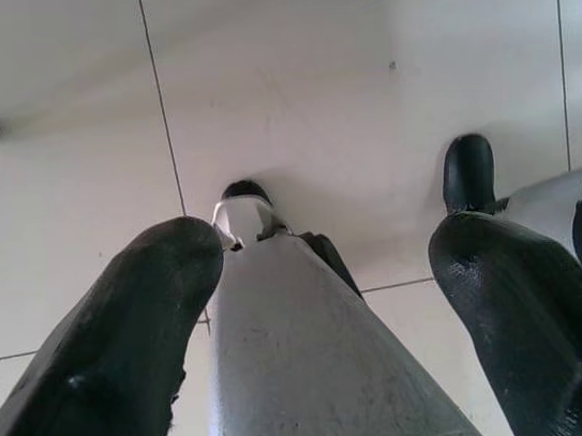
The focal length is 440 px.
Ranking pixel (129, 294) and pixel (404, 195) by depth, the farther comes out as pixel (404, 195).
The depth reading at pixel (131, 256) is 8.0 cm.
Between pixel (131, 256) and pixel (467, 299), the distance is 6.6 cm.
